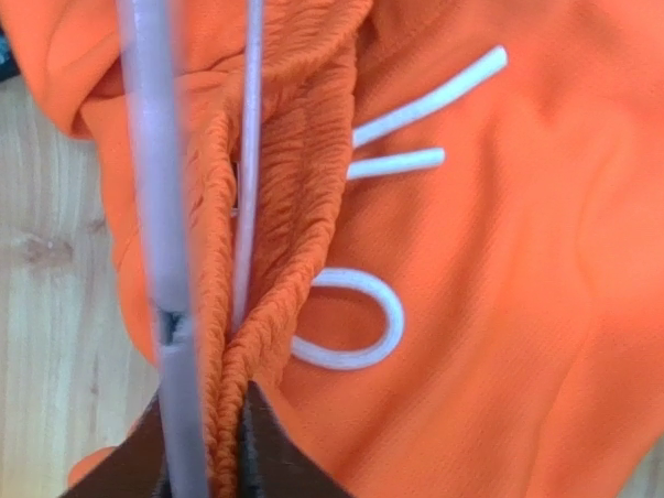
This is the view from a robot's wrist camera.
**Question:** Given 5 in, is the spot at column 543, row 62 nearer the camera than that? Return JSON.
**Answer:** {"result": false}

**Question:** Q: distance between the spot at column 614, row 141 and the spot at column 395, row 424, in inches? Return JSON.
**Answer:** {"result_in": 4.6}

**Question:** What distance is the spot at column 395, row 424 from the camera at, in inches? Return JSON.
**Answer:** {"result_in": 9.7}

**Question:** Estimate depth: the spot at column 516, row 111. I need it in inches. Return JSON.
**Answer:** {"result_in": 10.2}

**Question:** Not the pixel distance, the real one: how far is the spot at column 543, row 62 from the spot at column 516, row 111, in inches? Return JSON.
**Answer:** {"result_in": 0.7}

**Question:** Is it more than 5 in from the camera to the spot at column 58, row 47? Return JSON.
**Answer:** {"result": true}

**Question:** At what distance from the camera does the spot at column 600, row 106 appear, in inches? Return JSON.
**Answer:** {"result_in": 10.1}

**Question:** What distance is the spot at column 41, row 469 from the camera at, in inches? Return JSON.
**Answer:** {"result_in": 12.8}

